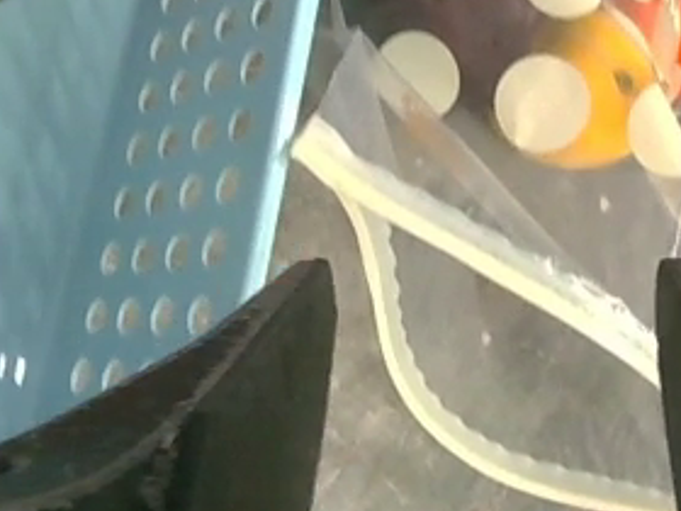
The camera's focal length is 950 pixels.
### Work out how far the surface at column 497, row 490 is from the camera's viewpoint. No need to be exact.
37 cm

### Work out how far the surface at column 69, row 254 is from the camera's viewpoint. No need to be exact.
27 cm

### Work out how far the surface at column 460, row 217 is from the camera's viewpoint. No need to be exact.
23 cm

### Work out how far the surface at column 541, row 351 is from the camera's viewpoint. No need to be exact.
39 cm

